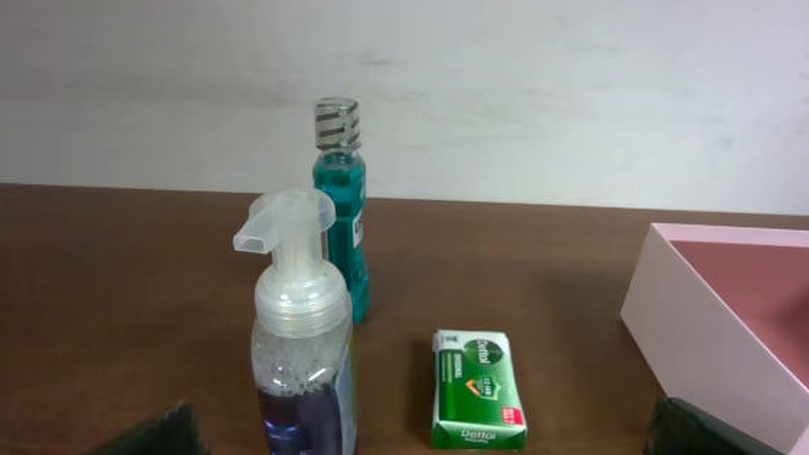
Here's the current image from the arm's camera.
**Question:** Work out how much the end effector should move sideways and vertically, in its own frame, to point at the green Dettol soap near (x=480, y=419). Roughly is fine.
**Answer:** right 3 cm; down 14 cm

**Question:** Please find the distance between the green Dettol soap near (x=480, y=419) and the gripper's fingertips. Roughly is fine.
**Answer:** around 20 cm

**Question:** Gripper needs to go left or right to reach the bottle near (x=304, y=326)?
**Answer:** left

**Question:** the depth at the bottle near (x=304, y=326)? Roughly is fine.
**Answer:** around 20 cm

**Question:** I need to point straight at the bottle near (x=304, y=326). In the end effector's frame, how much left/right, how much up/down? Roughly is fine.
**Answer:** left 5 cm; down 4 cm

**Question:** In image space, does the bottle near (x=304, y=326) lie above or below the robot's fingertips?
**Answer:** above

